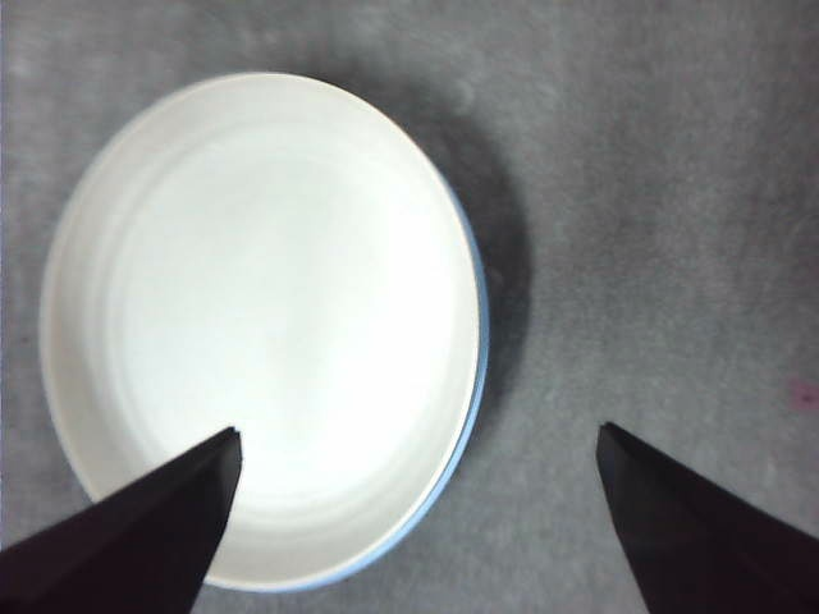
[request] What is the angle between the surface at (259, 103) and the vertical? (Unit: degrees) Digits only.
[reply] 47
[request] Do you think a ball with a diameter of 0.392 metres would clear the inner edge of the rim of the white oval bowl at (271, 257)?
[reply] nope
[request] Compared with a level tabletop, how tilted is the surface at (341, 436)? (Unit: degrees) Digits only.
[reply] 3
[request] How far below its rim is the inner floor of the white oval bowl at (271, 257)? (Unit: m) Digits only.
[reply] 0.029
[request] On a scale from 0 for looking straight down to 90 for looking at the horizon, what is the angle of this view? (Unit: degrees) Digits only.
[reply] 23
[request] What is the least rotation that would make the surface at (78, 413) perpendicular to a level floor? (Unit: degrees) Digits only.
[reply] 32
